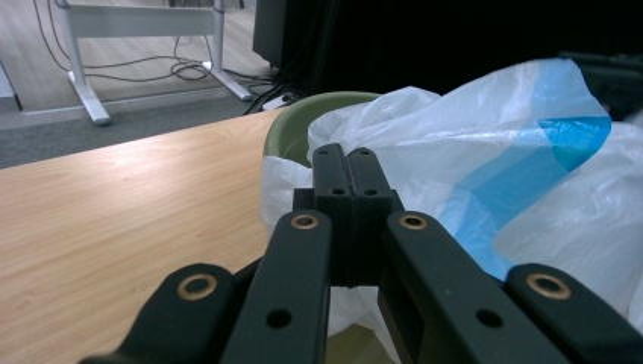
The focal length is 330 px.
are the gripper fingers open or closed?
Closed
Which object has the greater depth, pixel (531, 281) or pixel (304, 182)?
pixel (304, 182)
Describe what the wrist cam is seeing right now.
A black two-finger gripper is in front of a green, round-rimmed container with a crumpled white and blue plastic bag over it. They're on a light wood-look tabletop. Behind it there's a grey floor area with a light-coloured desk frame and loose black cables.
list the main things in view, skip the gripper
Plastic bag, green container, wooden tabletop, desk legs, cables
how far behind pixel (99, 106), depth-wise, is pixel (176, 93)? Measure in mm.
315
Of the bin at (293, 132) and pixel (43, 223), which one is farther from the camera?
pixel (43, 223)
